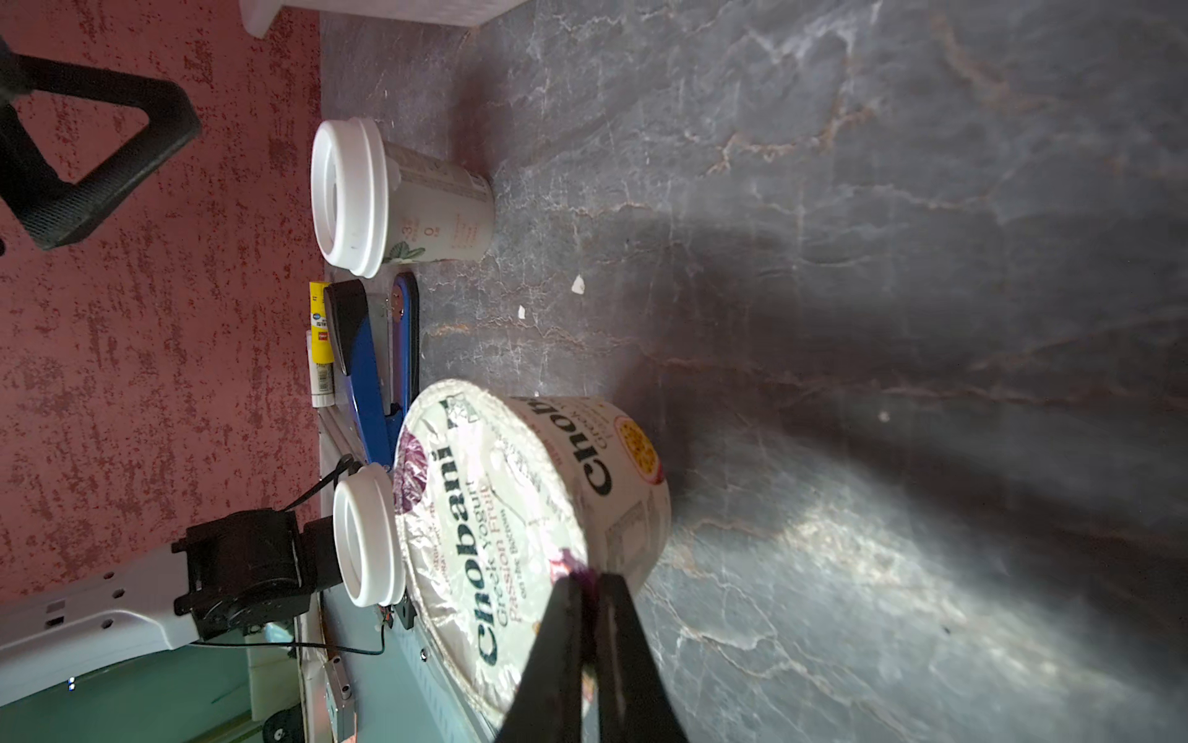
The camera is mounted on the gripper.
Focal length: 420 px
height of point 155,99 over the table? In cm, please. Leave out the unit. 13.7
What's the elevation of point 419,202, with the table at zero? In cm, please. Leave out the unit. 4.6
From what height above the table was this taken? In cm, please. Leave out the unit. 13.3
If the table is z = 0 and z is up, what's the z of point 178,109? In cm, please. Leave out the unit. 13.1
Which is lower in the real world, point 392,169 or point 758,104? point 758,104
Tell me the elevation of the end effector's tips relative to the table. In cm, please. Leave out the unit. 7.2
